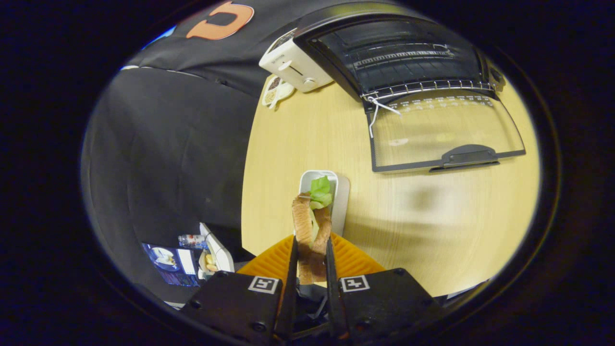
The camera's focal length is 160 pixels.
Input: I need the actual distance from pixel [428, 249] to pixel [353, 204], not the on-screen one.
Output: Straight line: 16.9 cm.
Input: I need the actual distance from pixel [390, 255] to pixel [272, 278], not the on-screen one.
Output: Straight line: 22.1 cm.
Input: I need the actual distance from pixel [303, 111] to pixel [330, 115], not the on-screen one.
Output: Straight line: 10.4 cm.
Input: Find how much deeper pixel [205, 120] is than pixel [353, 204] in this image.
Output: The gap is 42.8 cm.
